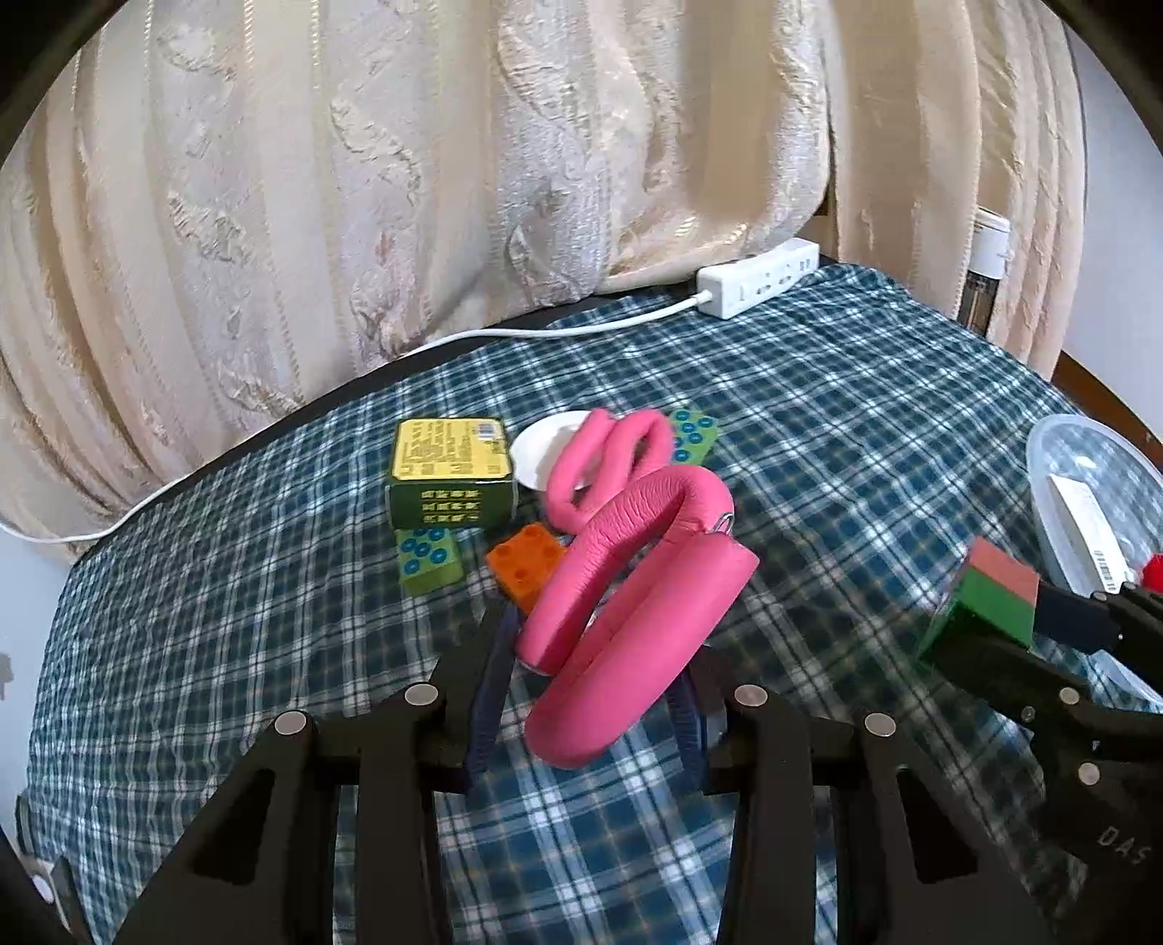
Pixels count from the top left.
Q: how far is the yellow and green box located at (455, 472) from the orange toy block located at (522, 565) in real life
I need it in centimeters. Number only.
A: 5.8
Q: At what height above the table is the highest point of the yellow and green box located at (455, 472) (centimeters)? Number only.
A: 5.0
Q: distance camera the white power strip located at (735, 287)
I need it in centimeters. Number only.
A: 35.3
